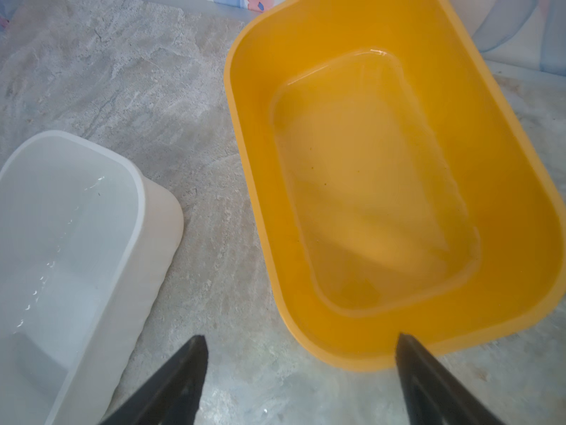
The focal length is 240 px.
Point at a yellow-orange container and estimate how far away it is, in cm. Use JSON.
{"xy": [531, 206], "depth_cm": 13.6}
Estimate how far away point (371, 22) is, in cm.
20.9
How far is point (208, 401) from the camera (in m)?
0.201
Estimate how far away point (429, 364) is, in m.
0.073
